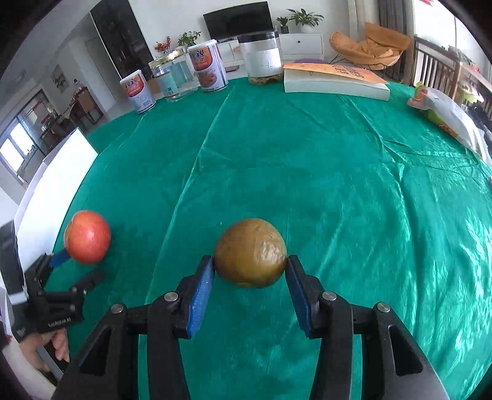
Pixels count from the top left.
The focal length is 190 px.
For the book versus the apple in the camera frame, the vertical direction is up.
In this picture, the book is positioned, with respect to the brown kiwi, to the right.
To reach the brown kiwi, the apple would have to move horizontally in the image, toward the right.
